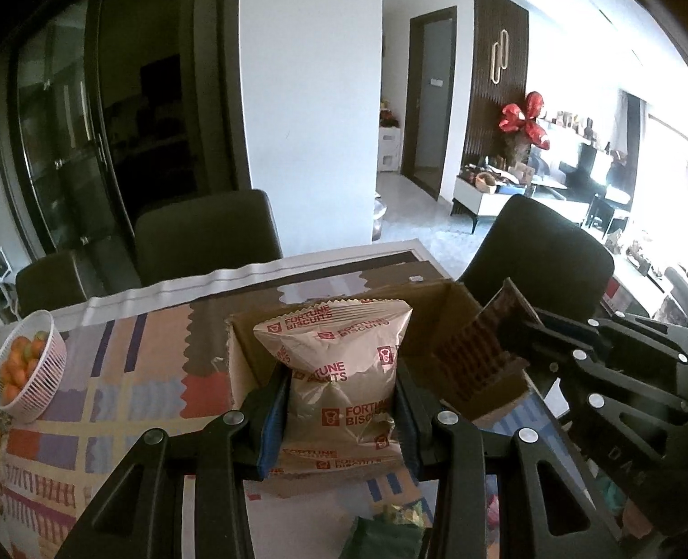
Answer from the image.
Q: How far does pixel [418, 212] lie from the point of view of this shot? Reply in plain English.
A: 8.2 feet from the camera.
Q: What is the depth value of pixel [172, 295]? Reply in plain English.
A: The depth is 1.6 feet.
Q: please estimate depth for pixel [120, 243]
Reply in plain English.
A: 4.0 feet or so.
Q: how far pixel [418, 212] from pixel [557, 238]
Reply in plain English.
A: About 6.6 feet.
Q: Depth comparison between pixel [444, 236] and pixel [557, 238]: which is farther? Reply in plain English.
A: Probably pixel [444, 236].
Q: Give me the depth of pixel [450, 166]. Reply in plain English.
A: The depth is 7.7 feet.
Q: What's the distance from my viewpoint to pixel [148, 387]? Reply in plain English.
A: Roughly 1.0 feet.
